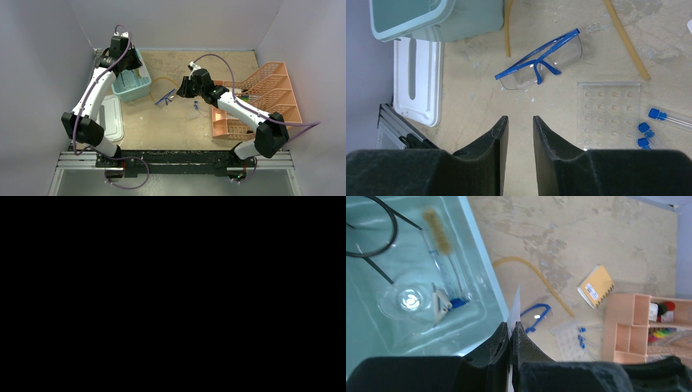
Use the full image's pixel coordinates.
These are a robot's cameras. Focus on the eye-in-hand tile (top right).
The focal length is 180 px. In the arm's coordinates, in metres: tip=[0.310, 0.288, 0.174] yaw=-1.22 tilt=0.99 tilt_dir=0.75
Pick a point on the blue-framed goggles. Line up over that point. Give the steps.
Blue-framed goggles: at (541, 61)
Going straight down, the gripper lands at: (572, 108)
Error right in the image ≈ -0.041 m
Error up in the image ≈ 0.076 m
Image right, in the arm's axes = (cos(yaw), sin(yaw)) = (cos(-1.22), sin(-1.22)) = (0.344, -0.939)
Image up, in the arm's axes = (-sin(yaw), cos(yaw)) = (0.939, 0.344)
Move = error right × image right + error up × image up = -0.041 × (0.344, -0.939) + 0.076 × (0.939, 0.344) = (0.057, 0.065) m
New position = tip + move = (0.310, 0.288) + (0.057, 0.065) = (0.367, 0.353) m
Distance to move = √(0.057² + 0.065²) = 0.086 m
Lined up already (within 0.02 m)? 0.086 ≥ 0.02, so no
